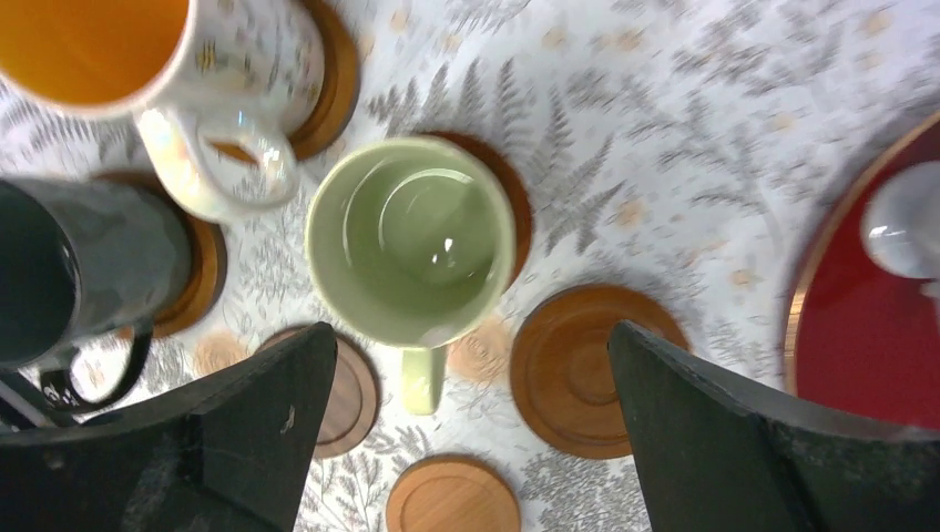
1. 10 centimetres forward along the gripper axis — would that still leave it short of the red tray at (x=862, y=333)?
no
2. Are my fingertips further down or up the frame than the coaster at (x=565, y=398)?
up
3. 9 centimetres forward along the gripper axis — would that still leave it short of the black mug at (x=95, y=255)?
no
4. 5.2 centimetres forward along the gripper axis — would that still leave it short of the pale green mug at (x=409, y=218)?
yes
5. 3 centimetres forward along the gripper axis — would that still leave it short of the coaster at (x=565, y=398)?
yes
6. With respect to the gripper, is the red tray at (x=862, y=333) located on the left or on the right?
right
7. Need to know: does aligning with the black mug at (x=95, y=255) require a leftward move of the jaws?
yes
